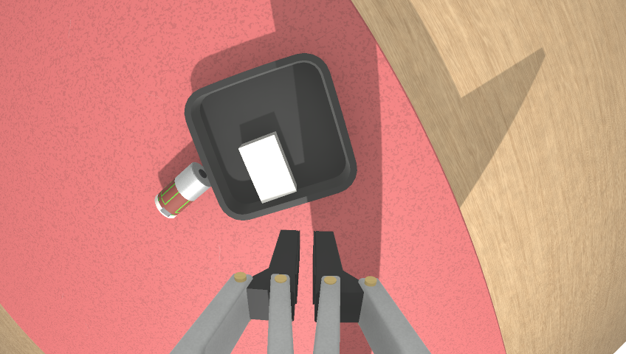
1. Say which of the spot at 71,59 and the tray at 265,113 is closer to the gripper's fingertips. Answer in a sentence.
Of the spot at 71,59 and the tray at 265,113, the manipulator's fingertips sit nearer to the tray at 265,113.
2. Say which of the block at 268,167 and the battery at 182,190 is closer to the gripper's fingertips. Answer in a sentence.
Of the block at 268,167 and the battery at 182,190, the manipulator's fingertips sit nearer to the block.
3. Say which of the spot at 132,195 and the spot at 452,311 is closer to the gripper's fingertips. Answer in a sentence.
Of the spot at 132,195 and the spot at 452,311, the manipulator's fingertips sit nearer to the spot at 132,195.
